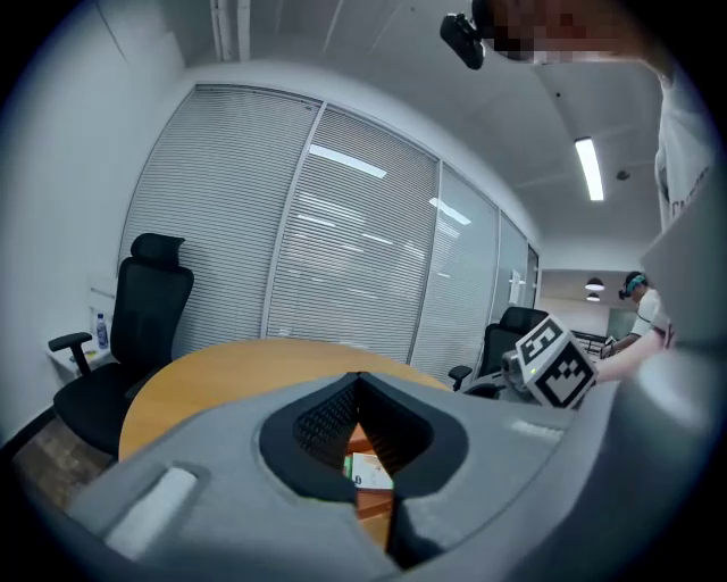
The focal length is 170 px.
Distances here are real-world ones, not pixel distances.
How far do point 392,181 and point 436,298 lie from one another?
1.006 meters

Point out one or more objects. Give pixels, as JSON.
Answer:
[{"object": "package", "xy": [366, 467]}]

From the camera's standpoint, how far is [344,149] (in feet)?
3.280

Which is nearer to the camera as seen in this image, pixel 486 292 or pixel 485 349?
pixel 485 349

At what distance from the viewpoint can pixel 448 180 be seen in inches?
54.32

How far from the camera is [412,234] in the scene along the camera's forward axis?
49.46 inches

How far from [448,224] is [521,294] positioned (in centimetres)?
203.5

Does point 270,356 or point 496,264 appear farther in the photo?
point 496,264

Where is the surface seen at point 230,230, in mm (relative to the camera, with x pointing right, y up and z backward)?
(-754, 335, -805)

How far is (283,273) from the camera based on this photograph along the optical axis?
93.6cm

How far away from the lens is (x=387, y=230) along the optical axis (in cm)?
117.0

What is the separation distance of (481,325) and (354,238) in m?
1.697

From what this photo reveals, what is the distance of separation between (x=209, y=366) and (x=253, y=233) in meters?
0.734

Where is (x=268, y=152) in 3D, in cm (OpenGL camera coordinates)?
(-59.0, 85.7, -82.8)

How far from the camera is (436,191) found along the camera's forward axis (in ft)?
4.339

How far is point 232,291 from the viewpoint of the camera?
0.841 metres

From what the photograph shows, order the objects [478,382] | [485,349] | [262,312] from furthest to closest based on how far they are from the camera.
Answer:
[485,349], [262,312], [478,382]

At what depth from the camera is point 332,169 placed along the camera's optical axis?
0.985m
